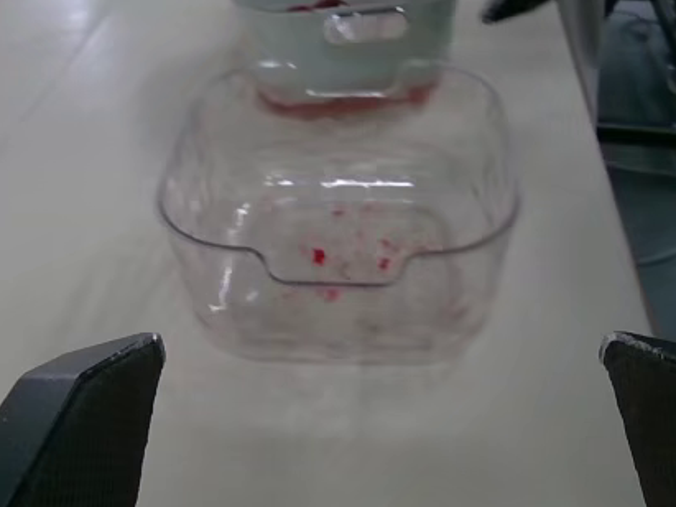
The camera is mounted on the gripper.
What's the range from the camera to the spot at pixel 4,172?
[A] 1508 millimetres [B] 406 millimetres [C] 2908 millimetres [D] 783 millimetres
Answer:
B
Which is at less depth: the spot at pixel 227,333 or the spot at pixel 415,501?
[A] the spot at pixel 415,501 [B] the spot at pixel 227,333
Answer:
A
distance the spot at pixel 265,32 and the spot at pixel 4,172
[A] 380 millimetres [B] 775 millimetres [C] 186 millimetres
Answer:
C
